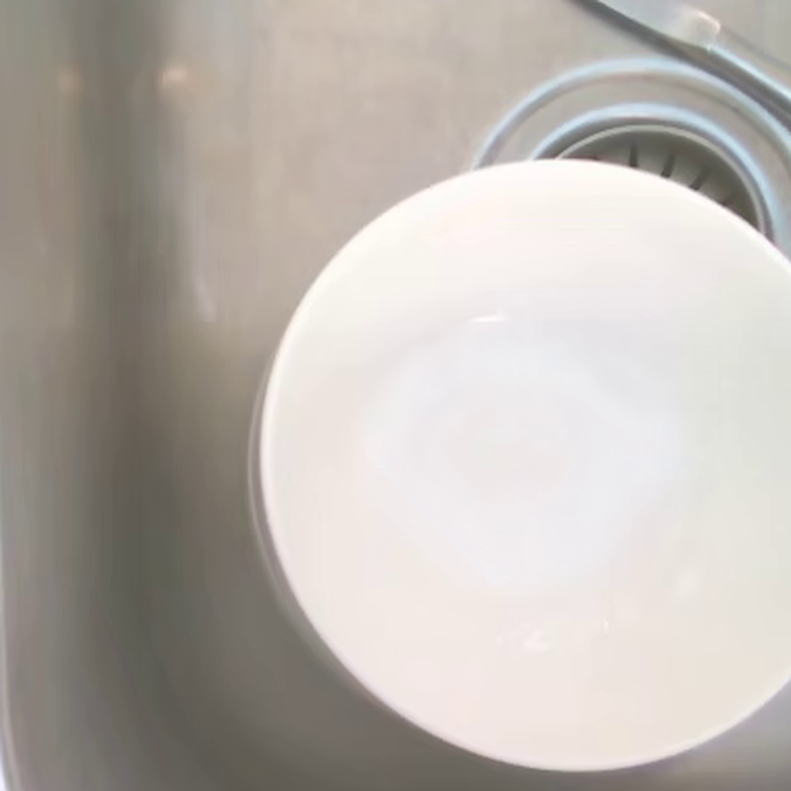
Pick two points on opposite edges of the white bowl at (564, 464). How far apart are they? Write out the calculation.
True span ≈ 15.2 cm
Edges: (563, 161), (563, 771)
Span in pixels = 771 - 161 = 610 px
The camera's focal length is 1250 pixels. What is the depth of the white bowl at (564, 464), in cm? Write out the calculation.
Depth = focal length * true span / span in pixels = 1250 * 15.2 / 610 = 31.1 cm
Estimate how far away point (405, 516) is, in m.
0.33
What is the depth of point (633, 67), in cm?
44.7
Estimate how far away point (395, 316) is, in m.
0.32
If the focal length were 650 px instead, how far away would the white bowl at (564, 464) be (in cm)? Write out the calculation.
Depth = focal length * true span / span in pixels = 650 * 15.2 / 610 = 16.2 cm
